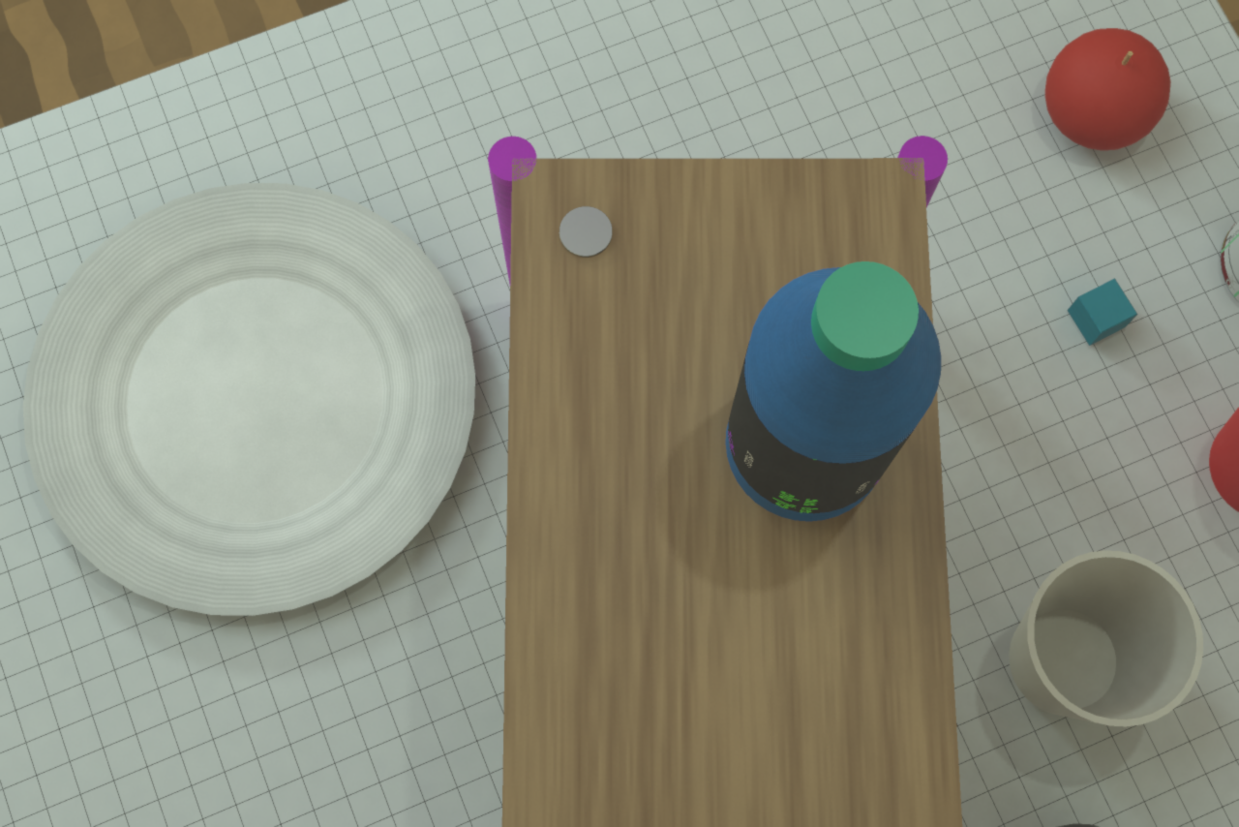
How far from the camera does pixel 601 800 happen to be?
589 mm

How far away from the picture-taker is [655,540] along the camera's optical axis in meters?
0.615

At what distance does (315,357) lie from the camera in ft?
2.732

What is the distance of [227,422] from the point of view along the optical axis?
823 millimetres

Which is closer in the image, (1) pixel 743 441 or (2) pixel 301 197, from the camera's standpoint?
(1) pixel 743 441

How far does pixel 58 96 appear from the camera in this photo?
1718mm

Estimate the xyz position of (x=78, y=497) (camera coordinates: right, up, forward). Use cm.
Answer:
(-26.8, -4.2, 80.3)

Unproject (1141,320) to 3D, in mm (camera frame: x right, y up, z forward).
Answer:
(273, 49, 845)

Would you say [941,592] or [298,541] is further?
[298,541]

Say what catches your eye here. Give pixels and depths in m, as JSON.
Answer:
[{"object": "cube", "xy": [1102, 312], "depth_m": 0.822}, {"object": "cup", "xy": [1107, 641], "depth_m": 0.796}]

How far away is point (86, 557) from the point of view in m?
0.792

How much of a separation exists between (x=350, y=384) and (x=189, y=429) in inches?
3.32

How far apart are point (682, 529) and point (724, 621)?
0.038 metres

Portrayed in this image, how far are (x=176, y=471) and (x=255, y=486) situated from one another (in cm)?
4.1

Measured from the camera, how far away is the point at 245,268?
2.768ft

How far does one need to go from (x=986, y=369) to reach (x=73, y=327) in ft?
1.540

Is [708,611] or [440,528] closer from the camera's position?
[708,611]

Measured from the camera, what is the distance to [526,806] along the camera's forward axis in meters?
0.588
